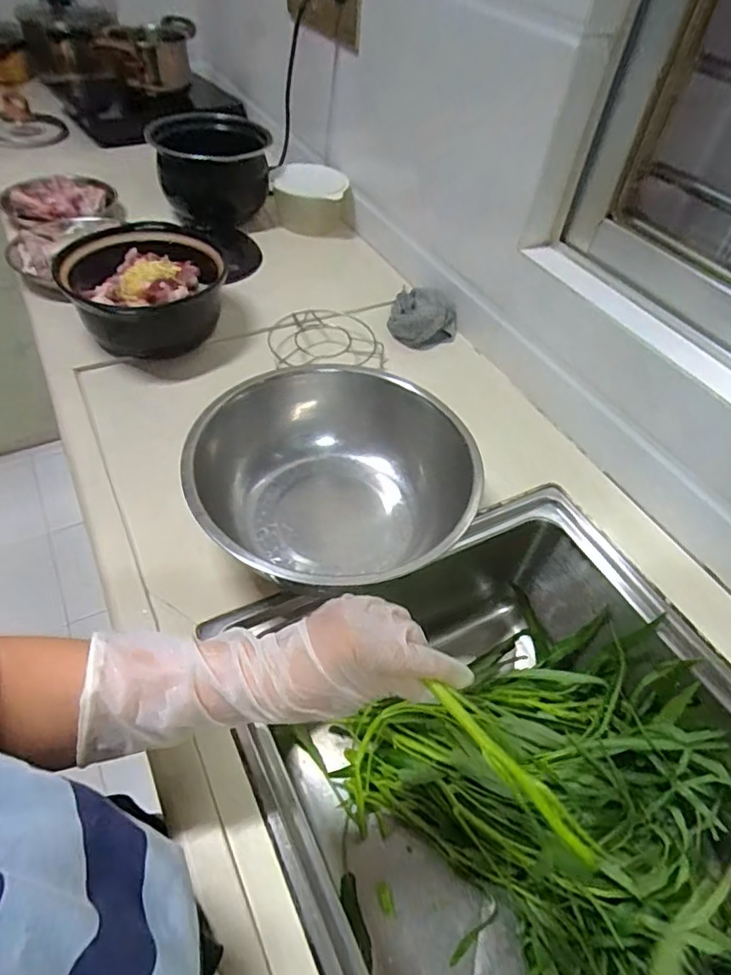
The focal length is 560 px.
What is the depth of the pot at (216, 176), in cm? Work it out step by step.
Endpoints: (146, 141), (272, 141)
Physical size ~ 22.9 cm
Size in the image = 272 - 146 = 126 px
Distance from the camera = focal length * physical size / size in the image = 560 * 22.9 / 126 = 101.8 cm
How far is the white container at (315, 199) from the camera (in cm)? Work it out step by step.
Endpoints: (272, 191), (350, 191)
Physical size ~ 14.3 cm
Size in the image = 350 - 272 = 78 px
Distance from the camera = focal length * physical size / size in the image = 560 * 14.3 / 78 = 102.7 cm
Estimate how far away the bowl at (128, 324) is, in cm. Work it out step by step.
Endpoints: (52, 277), (226, 277)
Physical size ~ 23.7 cm
Size in the image = 226 - 52 = 174 px
Distance from the camera = focal length * physical size / size in the image = 560 * 23.7 / 174 = 76.3 cm
